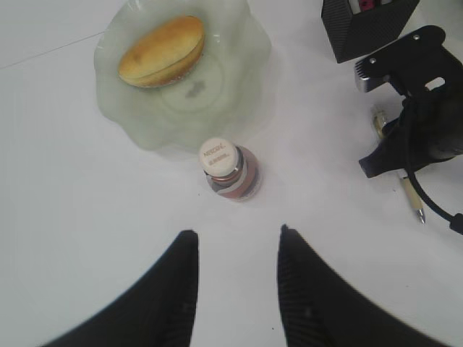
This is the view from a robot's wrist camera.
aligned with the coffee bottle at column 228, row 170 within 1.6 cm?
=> No
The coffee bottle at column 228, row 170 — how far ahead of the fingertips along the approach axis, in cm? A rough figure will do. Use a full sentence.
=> Ignoring sideways offset, the coffee bottle at column 228, row 170 is ahead of the fingertips along the gripper's pointing direction by 17 cm.
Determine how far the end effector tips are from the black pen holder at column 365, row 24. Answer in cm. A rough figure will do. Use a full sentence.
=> The distance from the fingertips to the black pen holder at column 365, row 24 is 34 cm.
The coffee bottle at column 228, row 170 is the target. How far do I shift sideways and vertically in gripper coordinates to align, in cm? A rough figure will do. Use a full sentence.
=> In the end effector's frame, pointing the fingers straight at the coffee bottle at column 228, row 170 calls for a shift of 1 cm left and 4 cm down.
